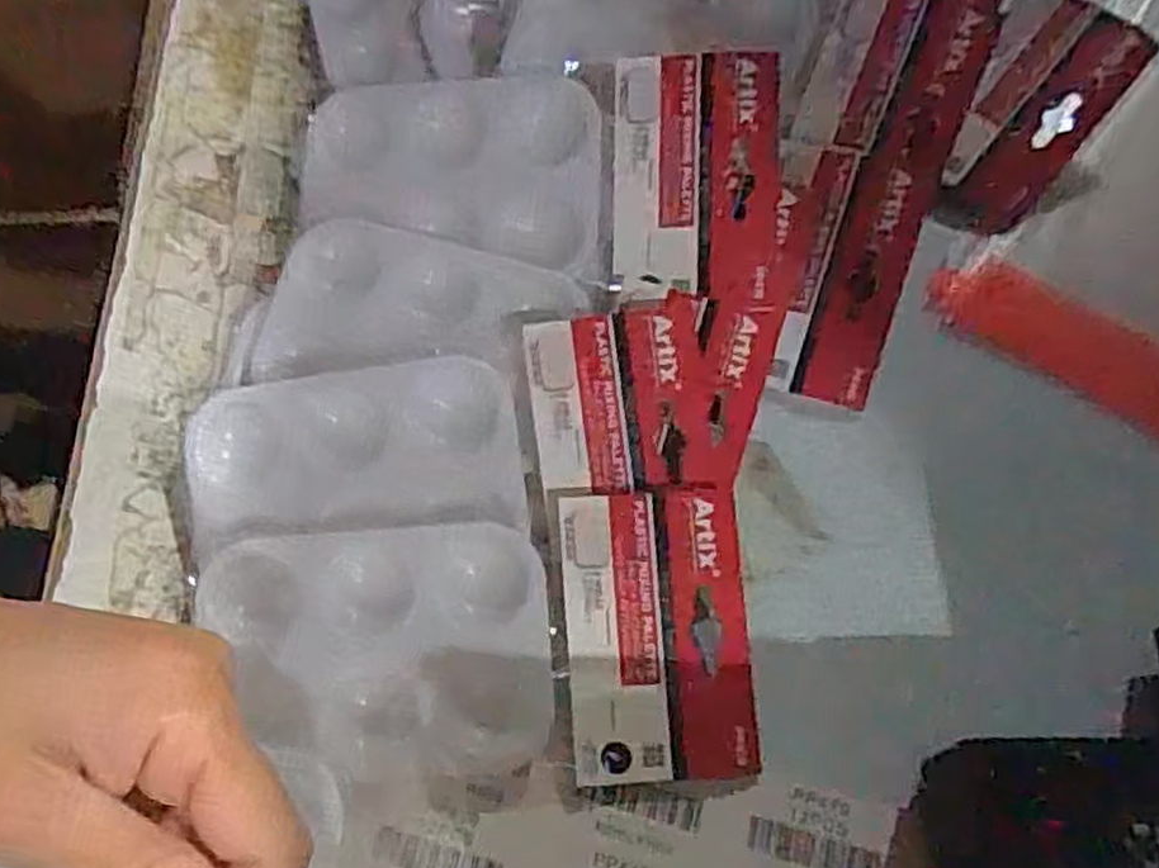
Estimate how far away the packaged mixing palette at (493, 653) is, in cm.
32.1
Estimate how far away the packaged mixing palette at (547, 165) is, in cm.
37.1
